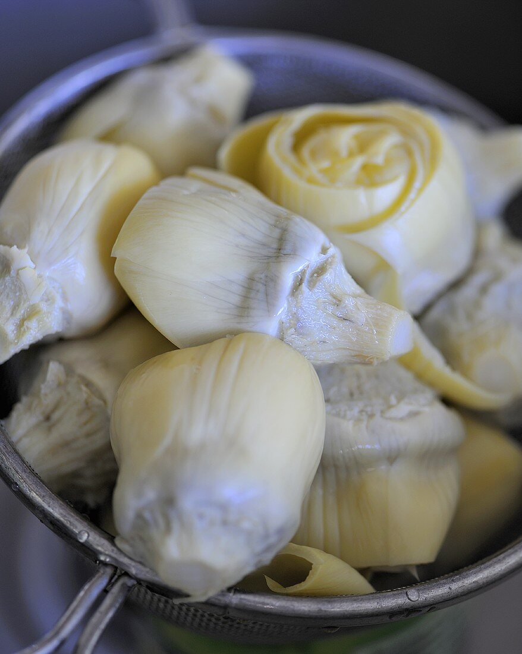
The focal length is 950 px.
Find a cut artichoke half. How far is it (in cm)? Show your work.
Position in the image: (248, 273)
Endpoints: (125, 223), (411, 343)
Apparent size = sqrt((411 - 125)**2 + (343 - 223)**2) = 310 px
True size ~ 5.2 cm
Depth = focal length * true size / apparent size = 950 * 5.2 / 310 = 15.9 cm
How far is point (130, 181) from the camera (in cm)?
17.6
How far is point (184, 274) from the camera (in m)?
0.157
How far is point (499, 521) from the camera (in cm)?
18.4
